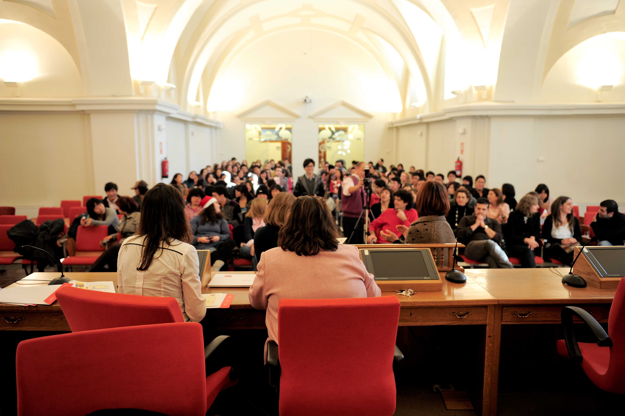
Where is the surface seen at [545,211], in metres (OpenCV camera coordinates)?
(3.77, 0.05, 6.80)

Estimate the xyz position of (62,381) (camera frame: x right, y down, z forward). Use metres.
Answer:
(-0.93, 0.65, 1.56)

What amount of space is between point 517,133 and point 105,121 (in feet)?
32.8

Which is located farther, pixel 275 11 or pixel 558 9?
pixel 275 11

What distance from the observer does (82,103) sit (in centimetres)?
960

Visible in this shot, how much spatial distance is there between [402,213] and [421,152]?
11027 millimetres

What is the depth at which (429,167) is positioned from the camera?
15.2 metres

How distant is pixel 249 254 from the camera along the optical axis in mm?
5680

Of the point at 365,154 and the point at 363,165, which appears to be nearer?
the point at 363,165

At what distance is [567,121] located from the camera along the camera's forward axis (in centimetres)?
1108

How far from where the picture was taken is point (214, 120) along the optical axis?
59.4ft

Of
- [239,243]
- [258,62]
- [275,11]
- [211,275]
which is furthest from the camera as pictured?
[258,62]

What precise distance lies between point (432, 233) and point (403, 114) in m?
15.4

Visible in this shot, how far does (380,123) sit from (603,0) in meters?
10.9

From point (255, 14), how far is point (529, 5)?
989 cm

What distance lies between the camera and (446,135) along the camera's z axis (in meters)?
13.4

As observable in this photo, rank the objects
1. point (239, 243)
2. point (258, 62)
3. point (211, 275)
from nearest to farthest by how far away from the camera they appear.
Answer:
point (211, 275) < point (239, 243) < point (258, 62)

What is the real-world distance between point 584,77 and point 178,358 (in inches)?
508

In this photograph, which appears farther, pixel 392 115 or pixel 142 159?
pixel 392 115

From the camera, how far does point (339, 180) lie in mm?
11555

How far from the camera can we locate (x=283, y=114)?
19.7 metres

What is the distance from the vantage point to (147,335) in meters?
1.61

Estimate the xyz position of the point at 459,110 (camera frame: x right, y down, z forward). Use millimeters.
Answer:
(3784, -2519, 10820)
